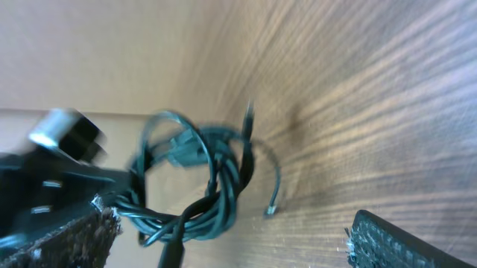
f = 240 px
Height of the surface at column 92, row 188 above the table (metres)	0.168
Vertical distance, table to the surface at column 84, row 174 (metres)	0.173
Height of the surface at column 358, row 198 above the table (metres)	0.000
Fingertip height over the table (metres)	0.107
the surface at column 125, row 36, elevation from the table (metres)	0.132
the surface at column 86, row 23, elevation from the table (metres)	0.211
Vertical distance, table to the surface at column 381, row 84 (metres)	0.000
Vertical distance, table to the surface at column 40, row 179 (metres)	0.205
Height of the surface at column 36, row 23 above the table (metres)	0.303
